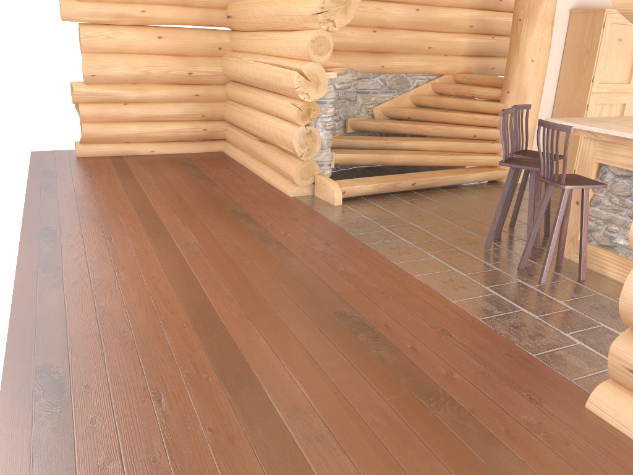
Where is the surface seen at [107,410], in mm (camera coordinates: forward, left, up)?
(2847, 1087, -901)

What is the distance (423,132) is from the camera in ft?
26.6

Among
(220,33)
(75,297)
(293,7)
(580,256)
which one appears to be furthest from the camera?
(220,33)

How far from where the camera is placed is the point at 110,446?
8.53ft

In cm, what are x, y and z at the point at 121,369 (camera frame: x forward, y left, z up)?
(320, 114, -77)

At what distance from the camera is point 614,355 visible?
9.65 ft

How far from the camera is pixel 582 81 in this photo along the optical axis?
25.3 feet

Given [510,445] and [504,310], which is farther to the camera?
[504,310]

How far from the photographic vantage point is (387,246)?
5.33 m

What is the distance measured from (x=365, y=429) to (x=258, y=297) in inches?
64.2

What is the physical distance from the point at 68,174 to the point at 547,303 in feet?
20.6

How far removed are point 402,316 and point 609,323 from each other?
59.4 inches

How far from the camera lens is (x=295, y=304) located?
13.4 feet

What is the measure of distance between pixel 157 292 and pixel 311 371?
155 centimetres

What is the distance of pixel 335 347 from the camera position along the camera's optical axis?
139 inches

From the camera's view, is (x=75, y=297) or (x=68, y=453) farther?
(x=75, y=297)

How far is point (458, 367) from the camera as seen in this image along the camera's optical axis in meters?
3.36

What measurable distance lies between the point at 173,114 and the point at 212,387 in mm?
6752

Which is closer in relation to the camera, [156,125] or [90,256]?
[90,256]

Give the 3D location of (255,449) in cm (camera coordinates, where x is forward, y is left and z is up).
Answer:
(262, 29, -101)

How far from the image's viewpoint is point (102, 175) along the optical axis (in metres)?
7.55

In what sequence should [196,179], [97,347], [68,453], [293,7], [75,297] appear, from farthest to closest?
[196,179]
[293,7]
[75,297]
[97,347]
[68,453]

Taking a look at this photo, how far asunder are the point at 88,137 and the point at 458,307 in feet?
21.9
